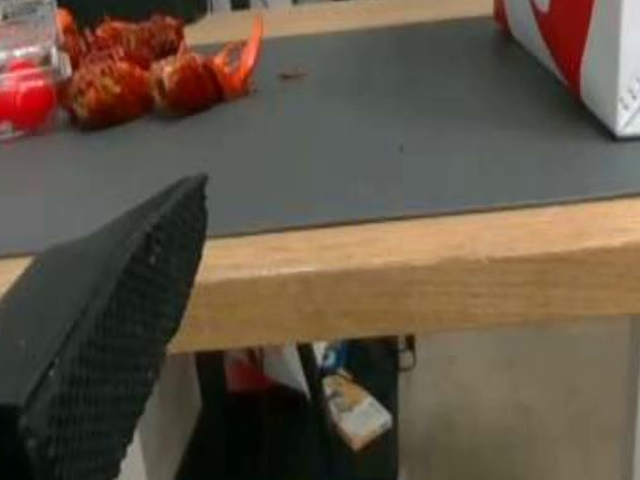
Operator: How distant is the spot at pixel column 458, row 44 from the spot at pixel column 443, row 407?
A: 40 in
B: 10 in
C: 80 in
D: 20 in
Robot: A
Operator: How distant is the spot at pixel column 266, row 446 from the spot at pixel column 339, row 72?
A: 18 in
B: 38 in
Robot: B
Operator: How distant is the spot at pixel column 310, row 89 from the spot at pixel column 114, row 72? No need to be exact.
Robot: 5 in
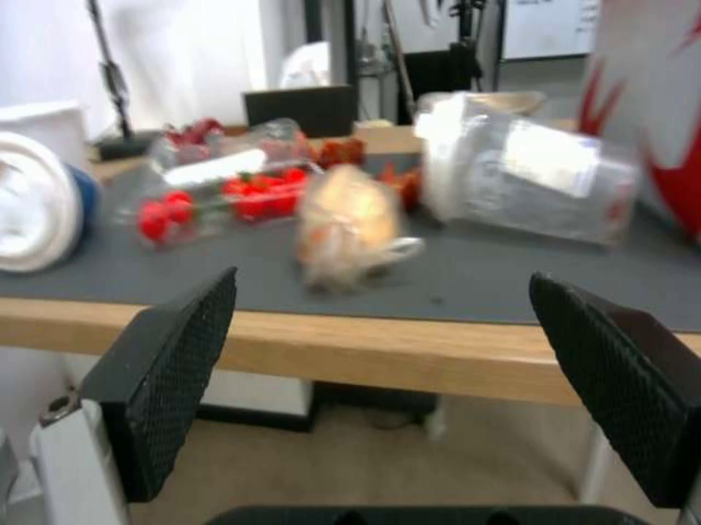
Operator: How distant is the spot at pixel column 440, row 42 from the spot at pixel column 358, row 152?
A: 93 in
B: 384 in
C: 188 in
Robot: A
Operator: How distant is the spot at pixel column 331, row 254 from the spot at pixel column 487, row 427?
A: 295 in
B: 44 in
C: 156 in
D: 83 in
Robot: B
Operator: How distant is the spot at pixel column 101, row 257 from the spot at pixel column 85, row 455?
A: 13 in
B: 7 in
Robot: A
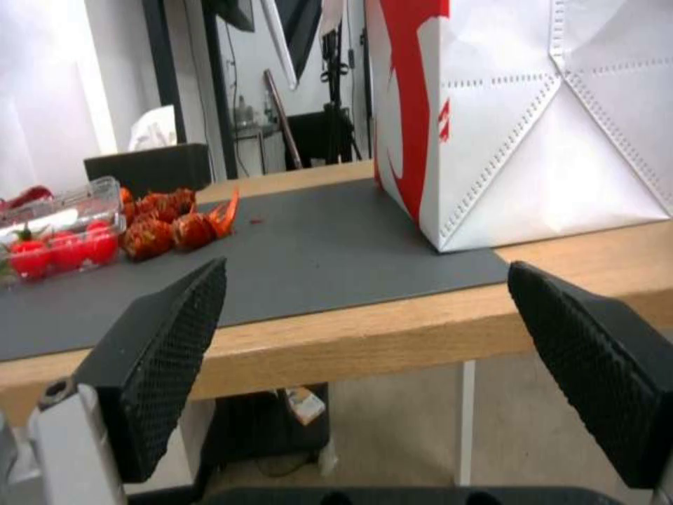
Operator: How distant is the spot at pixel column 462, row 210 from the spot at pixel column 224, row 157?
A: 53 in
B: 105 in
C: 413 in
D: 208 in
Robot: A
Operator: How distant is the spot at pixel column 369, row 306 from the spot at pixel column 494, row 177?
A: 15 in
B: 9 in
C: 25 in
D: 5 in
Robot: D
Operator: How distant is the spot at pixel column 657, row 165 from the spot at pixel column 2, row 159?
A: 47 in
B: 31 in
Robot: A
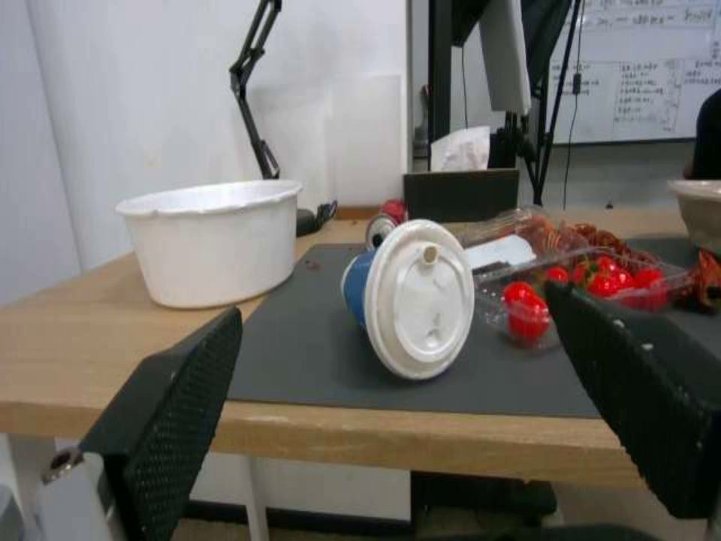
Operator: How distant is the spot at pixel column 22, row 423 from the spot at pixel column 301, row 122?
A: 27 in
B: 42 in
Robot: A
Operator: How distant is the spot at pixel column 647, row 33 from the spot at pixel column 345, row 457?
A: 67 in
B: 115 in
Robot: B
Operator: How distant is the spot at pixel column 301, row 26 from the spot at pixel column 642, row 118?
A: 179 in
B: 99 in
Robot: B
